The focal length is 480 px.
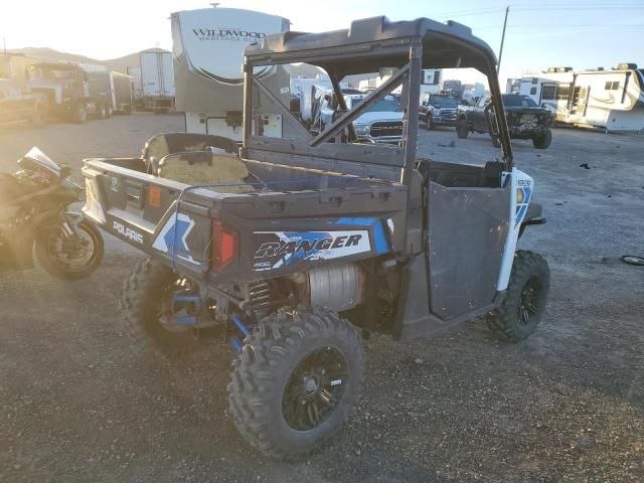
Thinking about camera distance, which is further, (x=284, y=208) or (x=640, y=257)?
(x=640, y=257)

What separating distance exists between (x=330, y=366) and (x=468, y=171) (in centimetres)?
218

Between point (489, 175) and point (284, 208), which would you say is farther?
point (489, 175)

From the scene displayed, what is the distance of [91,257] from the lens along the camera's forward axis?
16.2ft

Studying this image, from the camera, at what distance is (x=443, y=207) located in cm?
303

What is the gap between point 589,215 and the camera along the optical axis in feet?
29.1

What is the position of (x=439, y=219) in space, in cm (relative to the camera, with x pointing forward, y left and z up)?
(303, -73, 14)

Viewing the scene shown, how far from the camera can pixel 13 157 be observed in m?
12.1

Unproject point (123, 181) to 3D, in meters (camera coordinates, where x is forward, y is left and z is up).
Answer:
(2.91, 1.19, 0.36)

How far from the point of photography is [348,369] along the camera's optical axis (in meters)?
2.76

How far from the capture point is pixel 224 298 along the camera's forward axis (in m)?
2.80

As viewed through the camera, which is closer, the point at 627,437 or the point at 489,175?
the point at 627,437

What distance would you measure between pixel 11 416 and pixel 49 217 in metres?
2.36

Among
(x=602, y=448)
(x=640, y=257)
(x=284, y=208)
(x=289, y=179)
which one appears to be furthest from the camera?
(x=640, y=257)

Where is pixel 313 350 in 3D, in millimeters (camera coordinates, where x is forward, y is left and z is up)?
(2549, 45, -574)

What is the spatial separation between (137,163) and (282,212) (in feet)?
6.57

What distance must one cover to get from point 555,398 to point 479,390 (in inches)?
20.1

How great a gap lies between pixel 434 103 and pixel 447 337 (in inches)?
882

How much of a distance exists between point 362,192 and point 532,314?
100 inches

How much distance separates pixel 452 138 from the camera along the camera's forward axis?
69.2 feet

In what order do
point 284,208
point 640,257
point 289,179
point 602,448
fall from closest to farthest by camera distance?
point 284,208 → point 602,448 → point 289,179 → point 640,257

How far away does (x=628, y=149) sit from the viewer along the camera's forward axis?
19031 mm

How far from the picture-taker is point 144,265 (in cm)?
346
